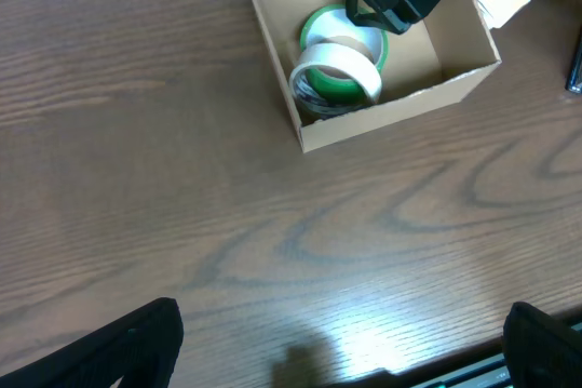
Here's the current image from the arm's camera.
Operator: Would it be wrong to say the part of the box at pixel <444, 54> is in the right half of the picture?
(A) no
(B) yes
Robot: A
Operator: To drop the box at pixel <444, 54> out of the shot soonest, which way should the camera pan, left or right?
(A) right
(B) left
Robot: B
